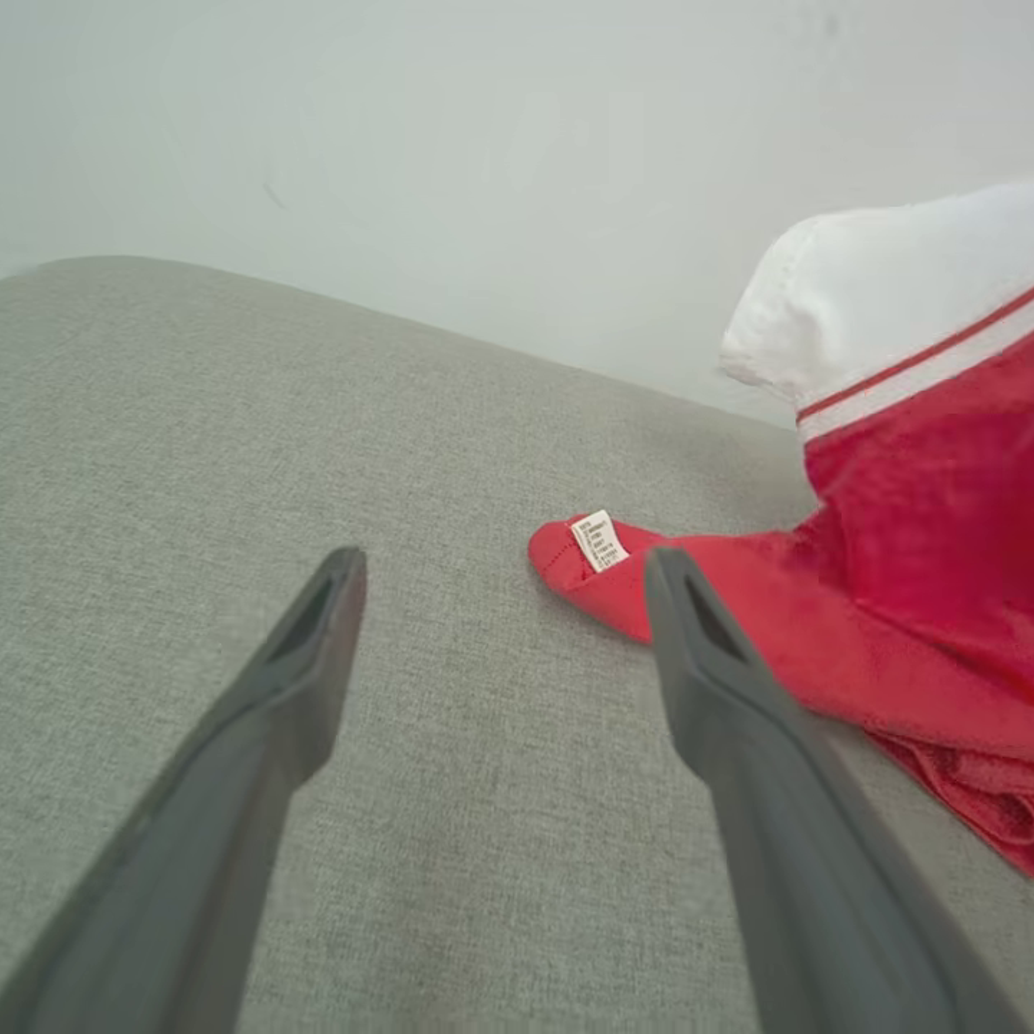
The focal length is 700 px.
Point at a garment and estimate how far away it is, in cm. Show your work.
Position in the image: (978, 332)
Opposite edges: (993, 188), (993, 845)
Apparent size = 845 - 188 = 657 px
True size ~ 21.5 cm
Distance from the camera = focal length * true size / apparent size = 700 * 21.5 / 657 = 22.9 cm
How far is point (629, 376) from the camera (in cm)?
62.4
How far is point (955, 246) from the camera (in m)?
0.236
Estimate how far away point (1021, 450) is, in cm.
22.8
